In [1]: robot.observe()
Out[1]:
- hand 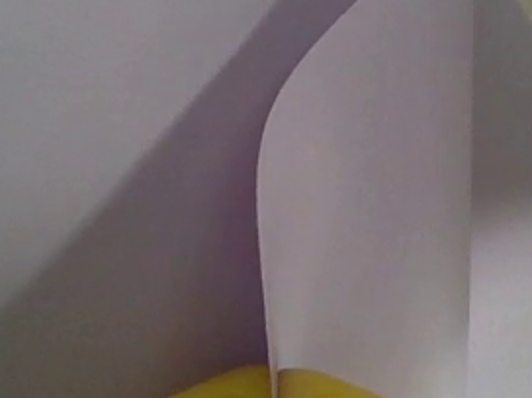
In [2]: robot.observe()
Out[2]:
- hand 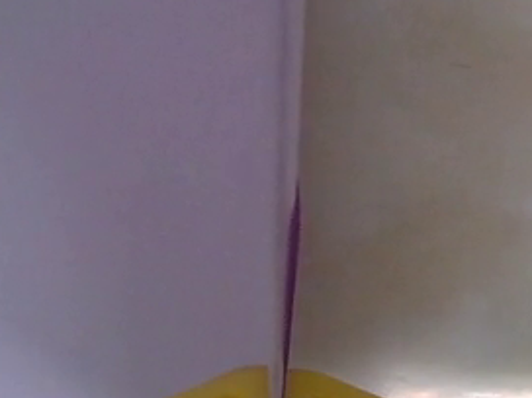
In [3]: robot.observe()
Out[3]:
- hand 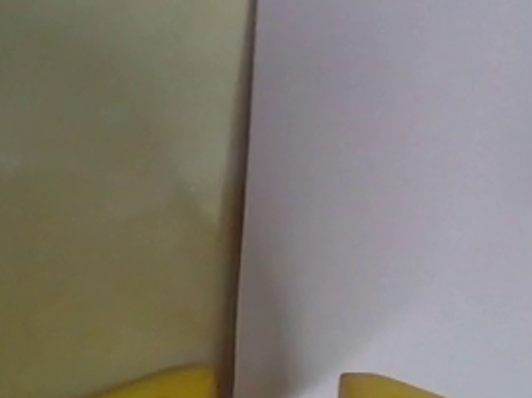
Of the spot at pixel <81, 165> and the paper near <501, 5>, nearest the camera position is the spot at pixel <81, 165>.
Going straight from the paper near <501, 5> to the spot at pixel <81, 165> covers 62 mm.
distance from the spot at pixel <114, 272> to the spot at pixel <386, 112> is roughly 39 mm
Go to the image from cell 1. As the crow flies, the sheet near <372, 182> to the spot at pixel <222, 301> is 28 mm.
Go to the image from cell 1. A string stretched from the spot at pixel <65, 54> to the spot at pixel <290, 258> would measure 38 mm.
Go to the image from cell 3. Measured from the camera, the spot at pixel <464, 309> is 125 mm away.
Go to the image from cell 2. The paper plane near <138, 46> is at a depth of 126 mm.
